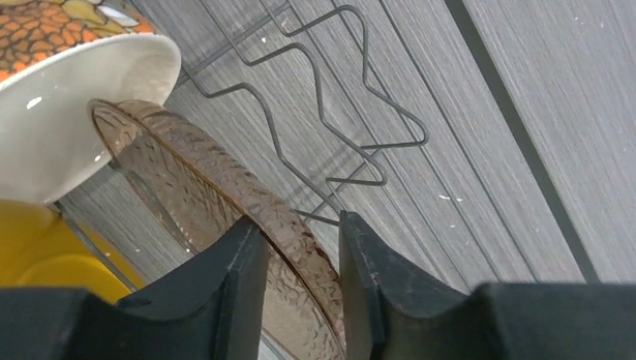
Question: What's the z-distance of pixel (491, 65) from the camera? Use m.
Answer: 0.370 metres.

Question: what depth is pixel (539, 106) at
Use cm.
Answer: 40.2 centimetres.

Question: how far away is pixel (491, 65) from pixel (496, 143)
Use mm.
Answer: 65 millimetres.

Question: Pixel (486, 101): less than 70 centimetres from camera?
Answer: Yes.

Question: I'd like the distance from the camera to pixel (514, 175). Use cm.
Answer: 39.1 centimetres.

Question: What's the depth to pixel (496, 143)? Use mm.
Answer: 378 millimetres.

